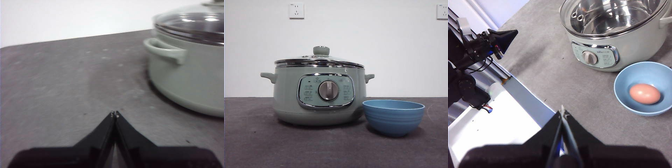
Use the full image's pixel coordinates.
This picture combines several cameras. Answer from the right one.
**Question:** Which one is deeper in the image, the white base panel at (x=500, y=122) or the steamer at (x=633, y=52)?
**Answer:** The white base panel

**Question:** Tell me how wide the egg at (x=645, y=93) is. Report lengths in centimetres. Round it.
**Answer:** About 4 centimetres

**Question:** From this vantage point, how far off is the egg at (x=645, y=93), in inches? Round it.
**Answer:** About 13 inches

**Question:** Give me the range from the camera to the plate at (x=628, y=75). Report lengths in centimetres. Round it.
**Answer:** About 36 centimetres

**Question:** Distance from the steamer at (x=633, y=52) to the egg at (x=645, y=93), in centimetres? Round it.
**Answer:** About 9 centimetres

